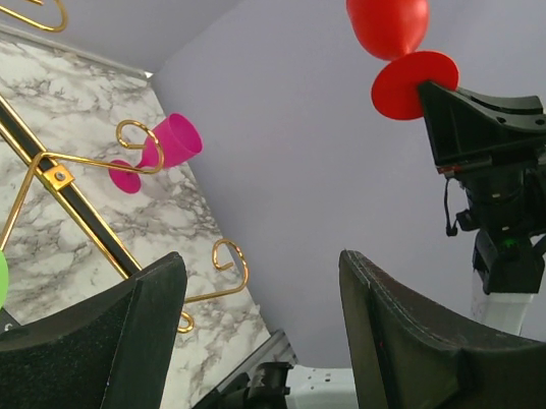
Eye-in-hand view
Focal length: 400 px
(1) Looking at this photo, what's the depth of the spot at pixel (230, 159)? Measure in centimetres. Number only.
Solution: 99.1
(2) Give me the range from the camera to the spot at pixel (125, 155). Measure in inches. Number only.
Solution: 32.0
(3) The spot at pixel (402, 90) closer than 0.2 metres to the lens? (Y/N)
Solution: N
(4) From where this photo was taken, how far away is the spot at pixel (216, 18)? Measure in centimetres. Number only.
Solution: 97.6
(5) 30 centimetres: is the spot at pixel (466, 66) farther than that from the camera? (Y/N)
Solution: Y
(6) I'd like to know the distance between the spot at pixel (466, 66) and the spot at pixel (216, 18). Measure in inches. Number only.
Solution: 23.0
